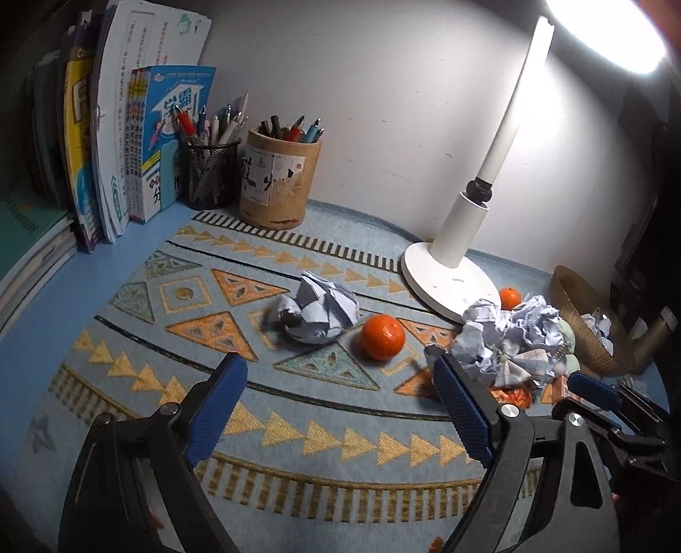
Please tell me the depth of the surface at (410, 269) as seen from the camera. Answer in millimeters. ~314 millimeters.
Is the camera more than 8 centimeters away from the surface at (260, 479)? Yes.
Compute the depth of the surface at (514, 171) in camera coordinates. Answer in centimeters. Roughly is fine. ~32 centimeters.
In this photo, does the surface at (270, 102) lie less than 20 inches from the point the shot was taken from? Yes.
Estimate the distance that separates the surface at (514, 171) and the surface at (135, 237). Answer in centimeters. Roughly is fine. ~55 centimeters.
